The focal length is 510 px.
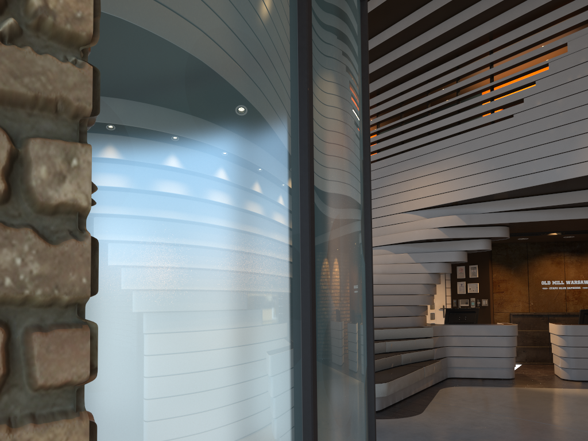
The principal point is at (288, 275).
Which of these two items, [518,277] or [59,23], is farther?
[518,277]

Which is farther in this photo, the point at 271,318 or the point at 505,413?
the point at 505,413

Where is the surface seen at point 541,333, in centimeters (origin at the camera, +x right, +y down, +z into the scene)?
(522, 120, 1045)

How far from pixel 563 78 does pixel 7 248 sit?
7680 mm

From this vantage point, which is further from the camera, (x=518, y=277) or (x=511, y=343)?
(x=518, y=277)

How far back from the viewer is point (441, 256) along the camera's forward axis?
849 cm

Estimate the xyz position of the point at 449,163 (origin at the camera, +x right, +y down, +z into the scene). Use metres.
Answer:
(2.57, -1.77, 8.03)

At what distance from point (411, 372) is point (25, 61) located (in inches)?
272

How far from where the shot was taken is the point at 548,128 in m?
6.74

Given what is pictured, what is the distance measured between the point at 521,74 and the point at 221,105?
24.6ft

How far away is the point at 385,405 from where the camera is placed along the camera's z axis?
20.7 feet

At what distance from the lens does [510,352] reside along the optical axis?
850cm

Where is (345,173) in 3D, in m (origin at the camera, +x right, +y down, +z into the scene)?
(0.16, -0.28, 1.42)

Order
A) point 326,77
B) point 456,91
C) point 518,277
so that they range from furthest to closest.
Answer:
1. point 518,277
2. point 456,91
3. point 326,77

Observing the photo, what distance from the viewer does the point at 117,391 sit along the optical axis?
0.80 m

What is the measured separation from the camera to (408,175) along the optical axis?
344 inches

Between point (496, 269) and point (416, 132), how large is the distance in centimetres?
381

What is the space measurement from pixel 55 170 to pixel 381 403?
611 centimetres

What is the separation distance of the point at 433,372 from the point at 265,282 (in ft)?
23.9

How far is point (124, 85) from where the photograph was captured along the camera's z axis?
831mm

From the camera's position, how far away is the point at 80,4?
0.50m

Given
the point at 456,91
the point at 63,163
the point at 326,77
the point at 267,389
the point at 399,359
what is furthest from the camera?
the point at 456,91

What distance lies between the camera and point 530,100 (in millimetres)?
6956
